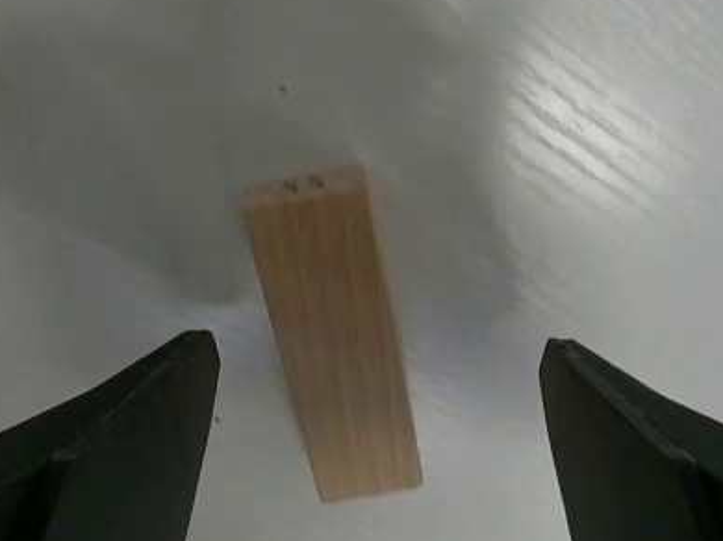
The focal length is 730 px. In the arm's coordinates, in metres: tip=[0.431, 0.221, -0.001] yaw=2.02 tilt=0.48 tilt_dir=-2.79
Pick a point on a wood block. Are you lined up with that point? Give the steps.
Wood block: at (312, 230)
Going straight down, the gripper lands at: (371, 342)
Error right in the picture ≈ -0.012 m
Error up in the picture ≈ 0.026 m
Picture right, in the arm's axes = (cos(yaw), sin(yaw)) = (cos(2.02), sin(2.02)) = (-0.434, 0.901)
Picture up, in the arm's axes = (-sin(yaw), cos(yaw)) = (-0.901, -0.434)
Move = error right × picture right + error up × picture up = -0.012 × (-0.434, 0.901) + 0.026 × (-0.901, -0.434) = (-0.018, -0.022) m
Target = tip + move = (0.431, 0.221) + (-0.018, -0.022) = (0.413, 0.199) m
Distance to move = √((-0.018)² + (-0.022)²) = 0.028 m
Lined up (within 0.02 m)? 0.028 ≥ 0.02, so no
